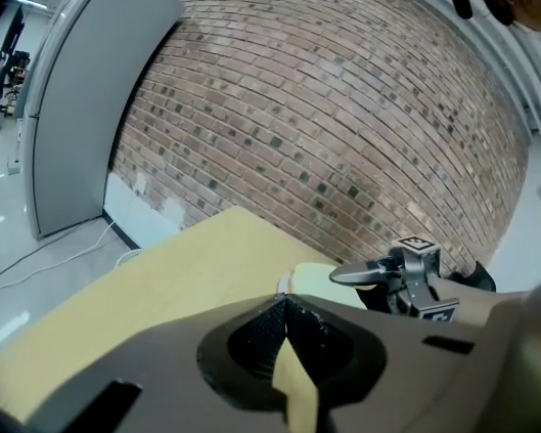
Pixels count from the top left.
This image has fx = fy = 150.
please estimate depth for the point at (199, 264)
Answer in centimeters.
around 21.9 centimeters

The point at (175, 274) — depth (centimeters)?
around 18.0 centimeters

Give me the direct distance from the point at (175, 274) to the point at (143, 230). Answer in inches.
around 38.6 inches

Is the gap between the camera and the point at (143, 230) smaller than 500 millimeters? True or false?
false

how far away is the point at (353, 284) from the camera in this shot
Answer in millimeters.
around 207 millimeters

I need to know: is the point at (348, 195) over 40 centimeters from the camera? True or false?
true

